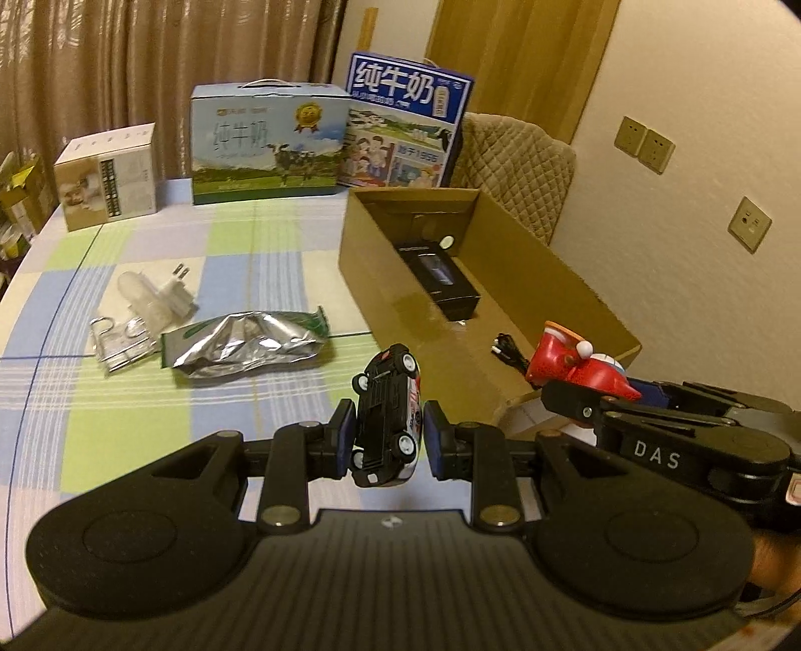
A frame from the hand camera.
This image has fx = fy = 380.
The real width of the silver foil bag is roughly 6.2 centimetres.
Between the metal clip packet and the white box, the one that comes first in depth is the metal clip packet.
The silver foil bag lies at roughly 37.0 centimetres from the camera.
